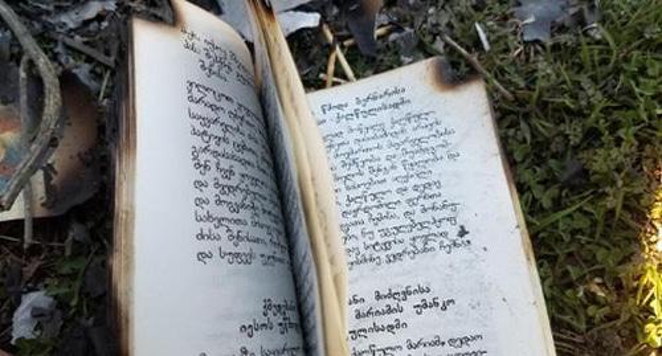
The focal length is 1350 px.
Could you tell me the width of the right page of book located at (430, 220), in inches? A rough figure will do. Approximately 3 inches
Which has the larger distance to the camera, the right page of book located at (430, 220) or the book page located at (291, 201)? The right page of book
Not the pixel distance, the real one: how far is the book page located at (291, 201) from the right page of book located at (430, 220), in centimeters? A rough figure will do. Approximately 12 centimeters
